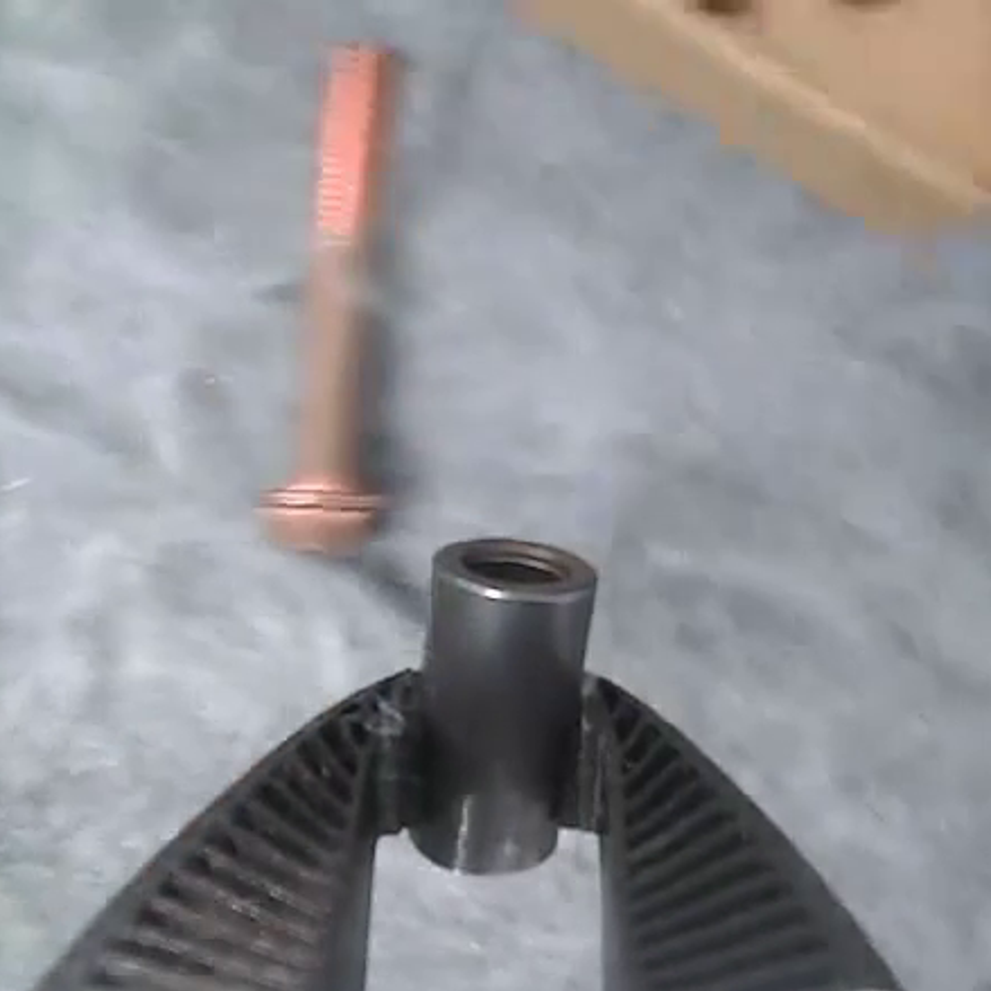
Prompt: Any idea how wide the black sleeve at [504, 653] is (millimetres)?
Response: Roughly 18 millimetres.

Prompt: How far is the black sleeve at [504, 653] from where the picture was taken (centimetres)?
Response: I'd estimate 11 centimetres.

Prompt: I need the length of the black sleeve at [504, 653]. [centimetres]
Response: I make the black sleeve at [504, 653] about 4 centimetres.

